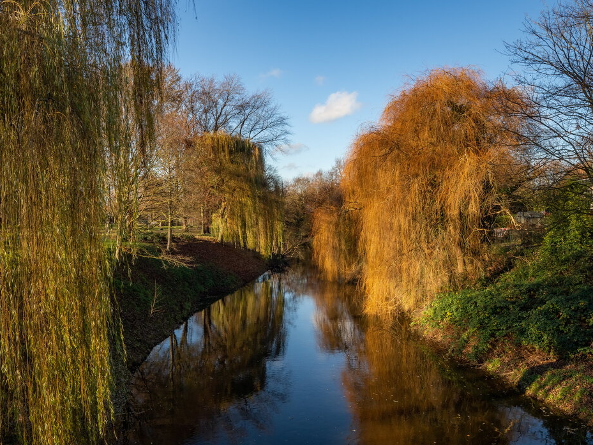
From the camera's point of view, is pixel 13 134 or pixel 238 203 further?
pixel 238 203

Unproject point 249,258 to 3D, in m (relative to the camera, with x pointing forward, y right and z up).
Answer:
(27.60, -2.90, -2.25)

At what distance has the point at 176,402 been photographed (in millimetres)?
8443

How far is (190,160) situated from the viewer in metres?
17.3

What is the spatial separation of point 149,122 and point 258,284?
18.8 m

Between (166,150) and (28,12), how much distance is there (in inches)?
391

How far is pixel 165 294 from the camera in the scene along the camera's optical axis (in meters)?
15.3

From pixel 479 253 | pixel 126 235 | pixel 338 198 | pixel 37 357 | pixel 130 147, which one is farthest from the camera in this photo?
pixel 338 198

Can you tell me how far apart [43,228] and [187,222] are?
15.5 meters

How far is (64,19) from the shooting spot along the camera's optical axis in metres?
4.70

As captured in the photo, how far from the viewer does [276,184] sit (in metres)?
27.7

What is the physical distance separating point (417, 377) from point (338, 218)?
40.5ft

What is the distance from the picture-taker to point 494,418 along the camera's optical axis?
7941 mm

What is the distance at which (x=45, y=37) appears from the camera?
4347 mm

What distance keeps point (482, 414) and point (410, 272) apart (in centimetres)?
524

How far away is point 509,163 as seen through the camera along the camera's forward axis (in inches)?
470

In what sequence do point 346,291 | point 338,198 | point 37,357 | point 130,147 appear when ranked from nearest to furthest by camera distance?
1. point 37,357
2. point 130,147
3. point 346,291
4. point 338,198

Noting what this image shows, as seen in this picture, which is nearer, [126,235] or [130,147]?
[130,147]

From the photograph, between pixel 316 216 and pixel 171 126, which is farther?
pixel 316 216

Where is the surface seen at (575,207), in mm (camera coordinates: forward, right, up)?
(12016, 7052, 380)

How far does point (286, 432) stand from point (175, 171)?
10462 mm

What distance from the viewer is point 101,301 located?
463 cm

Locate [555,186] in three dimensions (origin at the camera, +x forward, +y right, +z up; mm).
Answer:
(10751, 5860, 807)
